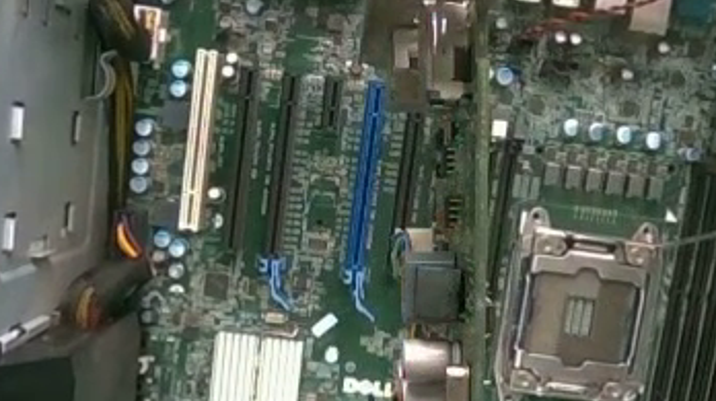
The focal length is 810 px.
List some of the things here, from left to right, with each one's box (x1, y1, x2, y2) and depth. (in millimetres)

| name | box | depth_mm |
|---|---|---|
| black RAM slot | [224, 68, 257, 253] | 398 |
| black RAM slot | [263, 74, 300, 257] | 396 |
| black RAM slot | [319, 78, 344, 130] | 391 |
| blue PCIe slot | [342, 80, 385, 321] | 400 |
| black RAM slot | [391, 113, 424, 230] | 393 |
| black RAM slot | [490, 140, 523, 296] | 396 |

